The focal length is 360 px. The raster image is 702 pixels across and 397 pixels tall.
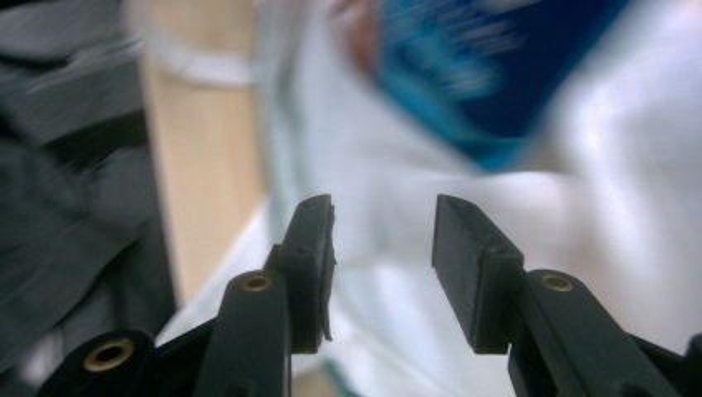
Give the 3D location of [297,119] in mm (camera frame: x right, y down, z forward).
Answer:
(-34, -51, 233)

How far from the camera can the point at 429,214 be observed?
0.655ft

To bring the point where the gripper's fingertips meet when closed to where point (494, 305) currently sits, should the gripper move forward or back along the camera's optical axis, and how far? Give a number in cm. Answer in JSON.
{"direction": "back", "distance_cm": 3.9}

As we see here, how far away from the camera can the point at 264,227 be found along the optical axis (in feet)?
0.671

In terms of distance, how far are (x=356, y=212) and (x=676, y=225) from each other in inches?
6.54

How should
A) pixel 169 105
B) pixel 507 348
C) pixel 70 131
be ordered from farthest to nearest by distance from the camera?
pixel 70 131 → pixel 169 105 → pixel 507 348

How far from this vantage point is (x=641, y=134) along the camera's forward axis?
0.208 metres

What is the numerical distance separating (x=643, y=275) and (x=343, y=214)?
15.4 cm

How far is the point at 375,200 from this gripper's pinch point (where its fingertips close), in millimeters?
92

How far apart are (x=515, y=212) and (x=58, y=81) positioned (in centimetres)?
137.7

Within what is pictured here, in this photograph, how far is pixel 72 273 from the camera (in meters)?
0.232

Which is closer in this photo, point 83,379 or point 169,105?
point 83,379

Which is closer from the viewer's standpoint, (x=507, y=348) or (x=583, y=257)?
(x=507, y=348)

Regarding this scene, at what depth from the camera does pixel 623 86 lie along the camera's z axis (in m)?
0.222

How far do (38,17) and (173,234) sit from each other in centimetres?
151.2

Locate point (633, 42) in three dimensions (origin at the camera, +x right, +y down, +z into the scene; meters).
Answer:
(0.185, -0.102, 0.234)

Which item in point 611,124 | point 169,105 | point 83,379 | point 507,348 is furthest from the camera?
point 169,105

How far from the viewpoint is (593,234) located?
0.612 feet

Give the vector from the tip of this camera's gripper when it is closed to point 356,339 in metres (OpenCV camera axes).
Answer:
(-0.006, 0.063, 0.064)

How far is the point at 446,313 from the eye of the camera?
178 mm

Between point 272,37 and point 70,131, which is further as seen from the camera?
point 70,131

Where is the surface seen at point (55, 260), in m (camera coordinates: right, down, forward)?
(-0.194, 0.041, 0.235)

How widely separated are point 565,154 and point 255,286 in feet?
0.665

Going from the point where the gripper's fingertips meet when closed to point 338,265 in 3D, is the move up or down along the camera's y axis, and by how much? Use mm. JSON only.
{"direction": "down", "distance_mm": 29}

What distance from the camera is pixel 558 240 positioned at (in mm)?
187

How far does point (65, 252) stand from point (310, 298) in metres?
0.246

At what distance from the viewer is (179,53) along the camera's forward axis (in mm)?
265
